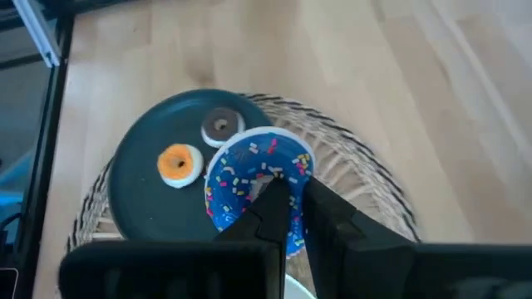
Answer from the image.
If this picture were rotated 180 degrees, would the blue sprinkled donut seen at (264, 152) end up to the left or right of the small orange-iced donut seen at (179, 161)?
left
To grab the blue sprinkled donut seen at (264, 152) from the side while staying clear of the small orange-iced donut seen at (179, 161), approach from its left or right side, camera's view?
right
